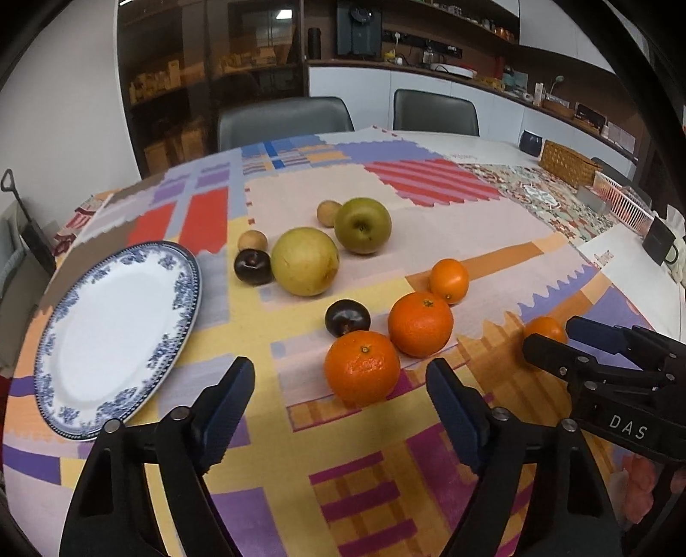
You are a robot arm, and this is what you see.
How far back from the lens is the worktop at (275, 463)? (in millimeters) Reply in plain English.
The distance from the camera to the worktop at (275, 463) is 113 millimeters.
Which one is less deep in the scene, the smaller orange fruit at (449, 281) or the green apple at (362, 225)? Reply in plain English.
Between the smaller orange fruit at (449, 281) and the green apple at (362, 225), the lens is nearest to the smaller orange fruit.
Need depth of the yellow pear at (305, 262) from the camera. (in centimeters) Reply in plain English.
The yellow pear at (305, 262) appears at a camera distance of 16.8 centimeters.
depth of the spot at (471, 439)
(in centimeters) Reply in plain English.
The estimated depth of the spot at (471, 439) from the camera is 6.4 centimeters.
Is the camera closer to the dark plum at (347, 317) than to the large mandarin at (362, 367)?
nope
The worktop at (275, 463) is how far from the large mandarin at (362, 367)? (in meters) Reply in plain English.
The distance from the large mandarin at (362, 367) to the worktop at (275, 463) is 0.070 meters.
